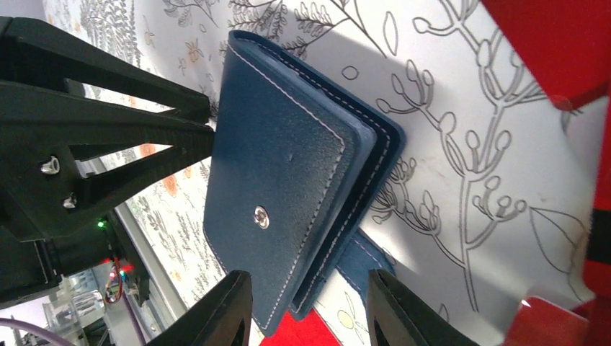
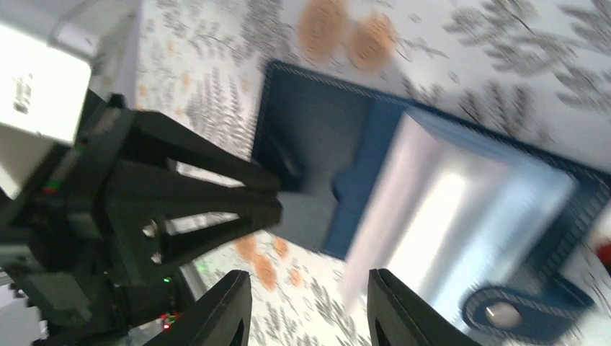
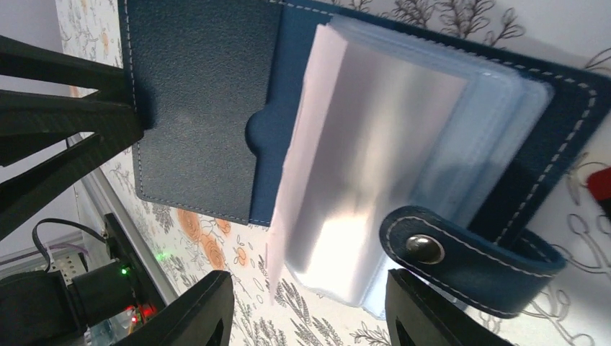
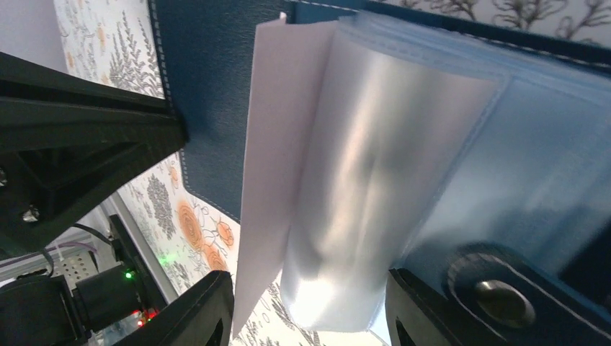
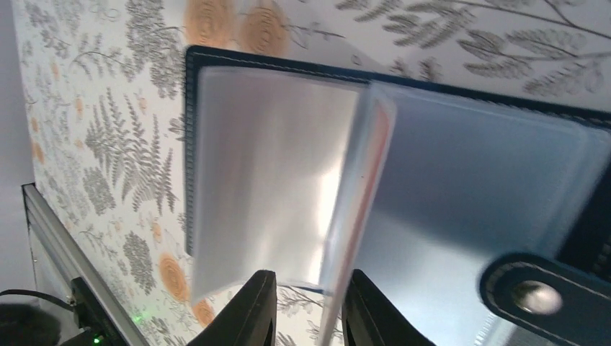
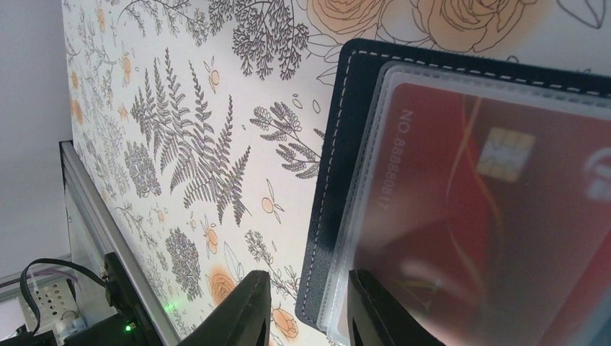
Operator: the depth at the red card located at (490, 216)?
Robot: 72 mm
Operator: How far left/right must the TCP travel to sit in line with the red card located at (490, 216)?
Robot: right: 41 mm
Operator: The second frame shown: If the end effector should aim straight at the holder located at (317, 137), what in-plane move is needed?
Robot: right: 1 mm, then up: 17 mm
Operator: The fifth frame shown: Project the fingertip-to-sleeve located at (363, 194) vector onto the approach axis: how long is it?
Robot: 40 mm
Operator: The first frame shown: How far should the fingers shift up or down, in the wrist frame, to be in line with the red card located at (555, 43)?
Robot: up: 69 mm
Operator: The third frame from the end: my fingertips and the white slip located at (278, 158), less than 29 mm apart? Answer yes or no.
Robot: no
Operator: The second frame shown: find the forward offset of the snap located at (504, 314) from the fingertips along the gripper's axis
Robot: 14 mm
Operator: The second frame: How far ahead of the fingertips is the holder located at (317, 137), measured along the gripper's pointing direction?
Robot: 93 mm
